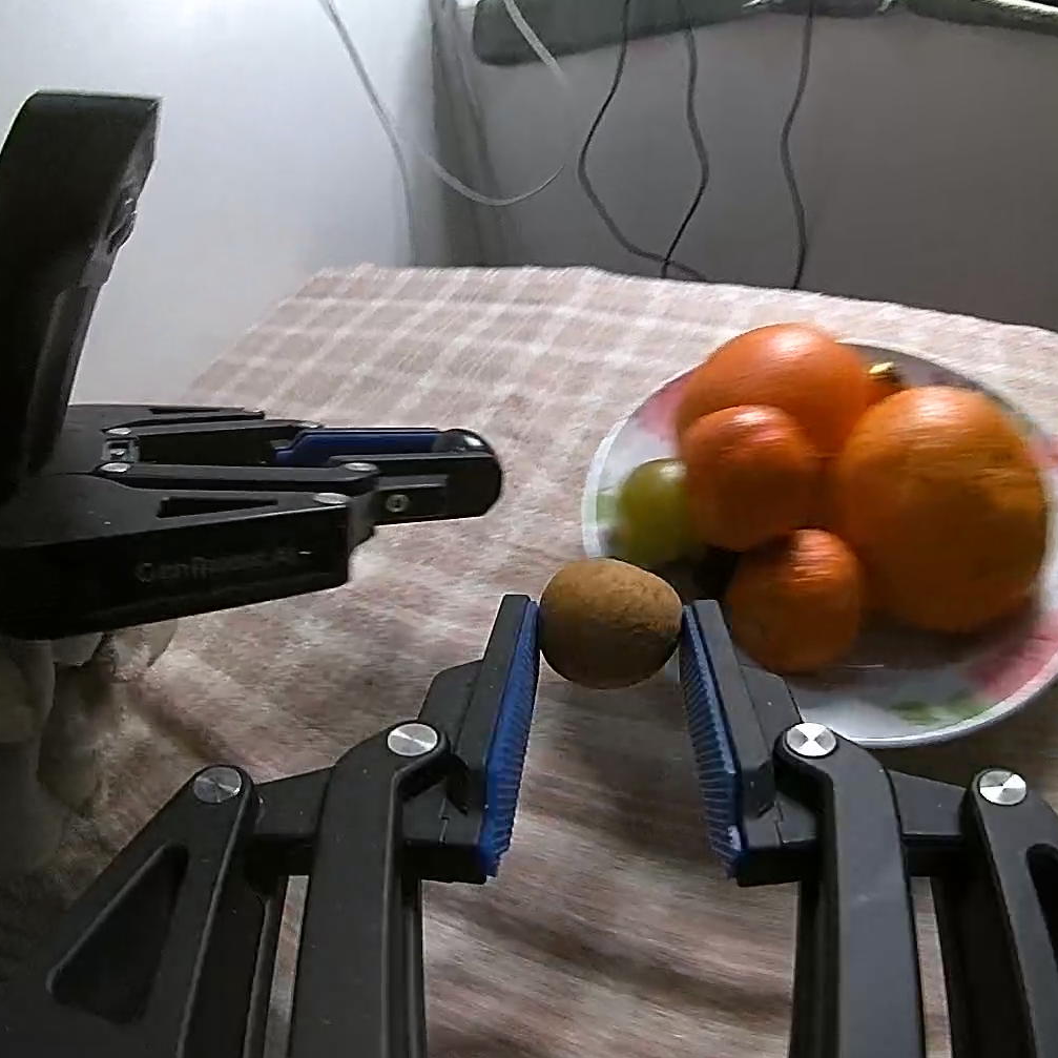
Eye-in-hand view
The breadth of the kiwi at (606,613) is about 2.5 cm.
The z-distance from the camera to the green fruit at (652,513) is 18.3 cm.
